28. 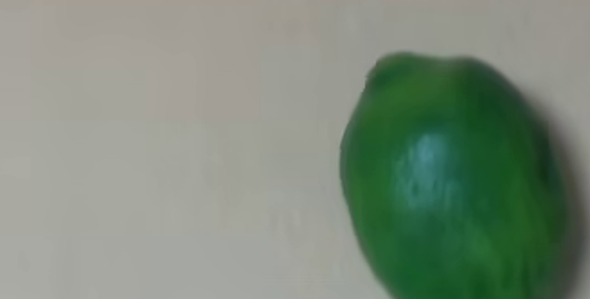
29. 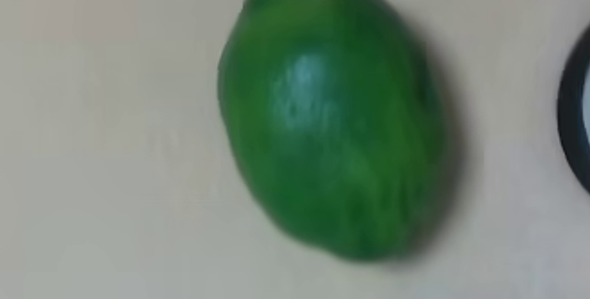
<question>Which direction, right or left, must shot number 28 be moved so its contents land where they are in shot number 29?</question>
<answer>left</answer>
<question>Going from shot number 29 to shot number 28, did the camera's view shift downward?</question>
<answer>no</answer>
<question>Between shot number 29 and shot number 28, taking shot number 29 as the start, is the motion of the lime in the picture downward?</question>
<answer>yes</answer>
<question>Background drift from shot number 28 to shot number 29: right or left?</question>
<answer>left</answer>
